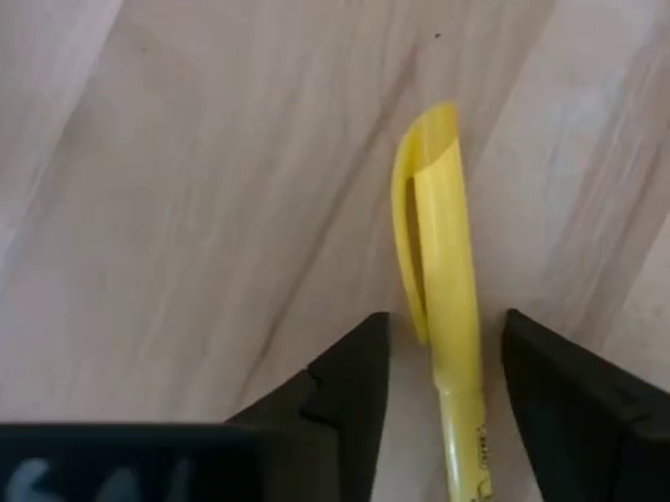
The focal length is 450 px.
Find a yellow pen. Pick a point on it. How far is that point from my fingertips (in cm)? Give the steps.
Where the fingertips would meet: pixel (443, 329), depth ≈ 10.9 cm
Yellow pen: pixel (438, 251), depth ≈ 9.2 cm
Ahead = object depth - fingertip depth = 9.2 - 10.9 = -1.7 cm
Right of the fingertips ≈ -0.2 cm
Down from the fingertips ≈ -1.9 cm
Total distance = sqrt(ahead^2 + right^2 + down^2) = sqrt((-1.7)^2 + (-0.2)^2 + (-1.9)^2) = 2.6 cm
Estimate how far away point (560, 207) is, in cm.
10.6
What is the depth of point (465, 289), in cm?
9.4
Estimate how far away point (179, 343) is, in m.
0.112
